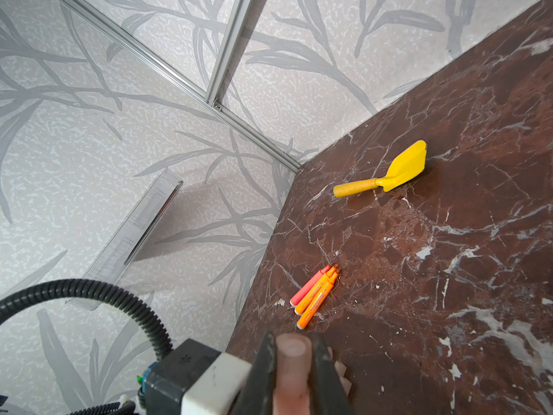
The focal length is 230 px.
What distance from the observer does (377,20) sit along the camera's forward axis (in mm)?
463

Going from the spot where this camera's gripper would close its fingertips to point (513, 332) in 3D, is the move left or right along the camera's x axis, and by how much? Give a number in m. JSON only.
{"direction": "right", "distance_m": 0.198}

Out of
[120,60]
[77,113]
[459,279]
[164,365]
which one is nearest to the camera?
[164,365]

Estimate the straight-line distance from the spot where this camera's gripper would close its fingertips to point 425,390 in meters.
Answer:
0.226

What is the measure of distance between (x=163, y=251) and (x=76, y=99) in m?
0.468

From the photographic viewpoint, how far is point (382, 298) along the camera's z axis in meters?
0.313

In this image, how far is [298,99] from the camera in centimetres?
70.1

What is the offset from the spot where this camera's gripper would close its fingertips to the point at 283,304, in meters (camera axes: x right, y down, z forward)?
(0.013, 0.155, 0.431)

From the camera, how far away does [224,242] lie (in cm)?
79.6

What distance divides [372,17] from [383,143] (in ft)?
0.765

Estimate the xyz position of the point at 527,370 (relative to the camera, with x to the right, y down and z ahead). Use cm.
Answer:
(19.7, 12.0, 17.0)

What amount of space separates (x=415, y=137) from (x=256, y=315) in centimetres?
52.9

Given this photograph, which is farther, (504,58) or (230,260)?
(230,260)

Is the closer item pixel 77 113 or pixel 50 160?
pixel 50 160

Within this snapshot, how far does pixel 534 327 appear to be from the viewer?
178mm

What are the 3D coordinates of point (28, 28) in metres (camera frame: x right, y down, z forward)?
(-0.667, -0.455, 0.675)

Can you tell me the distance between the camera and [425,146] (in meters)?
0.349

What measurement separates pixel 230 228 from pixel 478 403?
71.3 centimetres

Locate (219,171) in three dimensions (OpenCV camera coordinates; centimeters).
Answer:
(-19.8, -11.9, 83.5)

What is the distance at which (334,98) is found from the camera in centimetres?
64.3

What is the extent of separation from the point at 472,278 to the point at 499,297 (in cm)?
2.8

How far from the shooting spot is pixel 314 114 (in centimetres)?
72.1

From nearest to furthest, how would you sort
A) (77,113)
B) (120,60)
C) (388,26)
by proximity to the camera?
(388,26) → (77,113) → (120,60)

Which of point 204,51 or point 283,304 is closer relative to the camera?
point 283,304

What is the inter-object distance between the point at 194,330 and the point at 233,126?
0.652 meters

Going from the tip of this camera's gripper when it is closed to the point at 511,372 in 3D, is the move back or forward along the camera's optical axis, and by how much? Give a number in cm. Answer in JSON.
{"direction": "forward", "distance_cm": 8.3}

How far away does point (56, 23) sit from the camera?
706 millimetres
